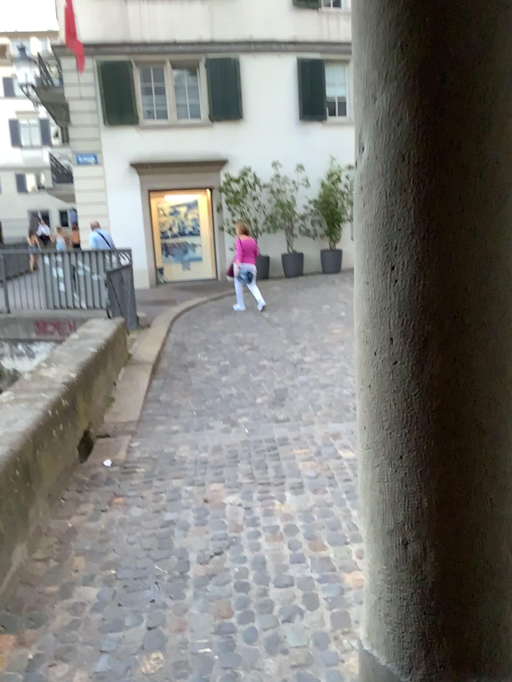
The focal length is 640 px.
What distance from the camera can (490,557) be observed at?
142cm

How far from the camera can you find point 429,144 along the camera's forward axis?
129 centimetres

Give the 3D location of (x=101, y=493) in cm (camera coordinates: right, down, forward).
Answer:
(-94, 93, 391)

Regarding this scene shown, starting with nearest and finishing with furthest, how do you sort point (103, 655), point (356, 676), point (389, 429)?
point (389, 429) < point (356, 676) < point (103, 655)

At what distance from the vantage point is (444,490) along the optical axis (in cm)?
139

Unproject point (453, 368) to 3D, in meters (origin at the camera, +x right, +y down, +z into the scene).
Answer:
(0.41, 0.06, 1.35)

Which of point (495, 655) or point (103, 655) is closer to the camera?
point (495, 655)

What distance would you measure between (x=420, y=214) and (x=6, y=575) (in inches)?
95.6

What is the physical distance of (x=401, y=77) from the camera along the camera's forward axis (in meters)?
1.29

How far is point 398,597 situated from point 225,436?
10.8 feet

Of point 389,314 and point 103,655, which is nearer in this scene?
point 389,314

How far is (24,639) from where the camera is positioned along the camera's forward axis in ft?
8.10

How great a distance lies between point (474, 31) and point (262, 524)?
8.55 ft

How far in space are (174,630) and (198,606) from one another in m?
0.18

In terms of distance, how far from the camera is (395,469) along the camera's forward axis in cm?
144

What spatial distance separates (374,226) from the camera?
139 cm

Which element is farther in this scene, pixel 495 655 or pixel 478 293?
pixel 495 655

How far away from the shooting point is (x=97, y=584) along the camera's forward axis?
2844 mm

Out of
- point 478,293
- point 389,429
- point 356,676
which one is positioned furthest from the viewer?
point 356,676

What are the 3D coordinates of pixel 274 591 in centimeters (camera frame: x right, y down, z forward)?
(8, 104, 268)

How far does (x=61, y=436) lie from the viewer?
417 centimetres

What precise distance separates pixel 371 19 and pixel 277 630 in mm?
2058

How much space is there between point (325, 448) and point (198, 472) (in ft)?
2.83
